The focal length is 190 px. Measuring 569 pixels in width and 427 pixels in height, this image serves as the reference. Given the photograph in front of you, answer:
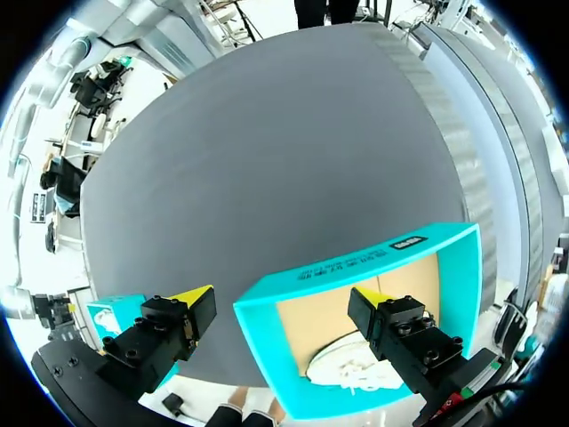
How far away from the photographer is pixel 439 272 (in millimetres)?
281

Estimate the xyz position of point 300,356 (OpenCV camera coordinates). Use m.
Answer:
(0.040, 0.308, 0.336)

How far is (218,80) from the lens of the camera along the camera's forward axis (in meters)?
0.41

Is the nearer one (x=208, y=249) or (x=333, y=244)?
(x=333, y=244)

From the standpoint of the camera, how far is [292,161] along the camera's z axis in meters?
0.36

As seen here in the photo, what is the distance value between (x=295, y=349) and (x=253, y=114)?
533 millimetres

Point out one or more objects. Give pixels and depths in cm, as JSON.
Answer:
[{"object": "shoe", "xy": [355, 369], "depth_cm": 23.5}]

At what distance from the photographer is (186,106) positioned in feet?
1.39

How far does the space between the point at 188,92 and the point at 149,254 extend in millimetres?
499

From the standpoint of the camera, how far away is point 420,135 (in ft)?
0.99

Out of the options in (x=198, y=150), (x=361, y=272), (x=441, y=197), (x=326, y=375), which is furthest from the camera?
(x=198, y=150)

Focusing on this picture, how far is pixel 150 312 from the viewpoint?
0.06m

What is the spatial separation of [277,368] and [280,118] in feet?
1.60

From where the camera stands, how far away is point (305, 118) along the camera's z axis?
354 mm

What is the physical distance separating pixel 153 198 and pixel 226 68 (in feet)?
1.43

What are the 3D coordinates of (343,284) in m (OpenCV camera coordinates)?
(0.070, 0.077, 0.200)

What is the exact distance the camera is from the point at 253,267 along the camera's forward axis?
0.37 metres

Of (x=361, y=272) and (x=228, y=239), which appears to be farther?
(x=228, y=239)
